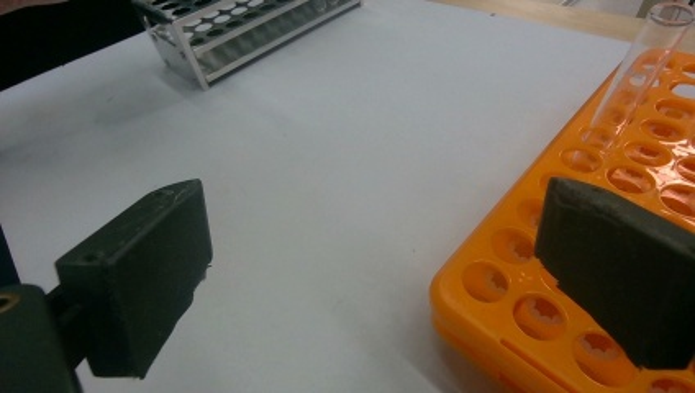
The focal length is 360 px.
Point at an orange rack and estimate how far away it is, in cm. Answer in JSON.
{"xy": [507, 318], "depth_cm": 13.6}
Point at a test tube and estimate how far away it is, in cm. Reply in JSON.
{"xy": [669, 18], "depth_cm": 13.5}
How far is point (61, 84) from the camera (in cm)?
43.2
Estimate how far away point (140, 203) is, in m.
0.078
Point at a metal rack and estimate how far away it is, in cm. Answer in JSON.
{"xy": [210, 35], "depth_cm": 35.9}
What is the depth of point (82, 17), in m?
0.502
